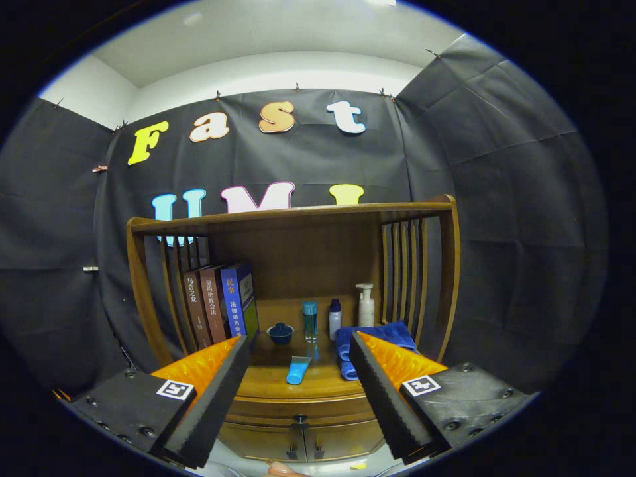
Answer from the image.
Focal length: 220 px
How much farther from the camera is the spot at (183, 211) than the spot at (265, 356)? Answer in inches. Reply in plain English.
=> My estimate is 18.0 in.
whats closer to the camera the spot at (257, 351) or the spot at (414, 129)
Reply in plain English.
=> the spot at (257, 351)
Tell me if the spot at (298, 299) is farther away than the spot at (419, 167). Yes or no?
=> no
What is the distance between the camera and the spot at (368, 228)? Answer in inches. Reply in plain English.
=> I'd say 25.8 in.
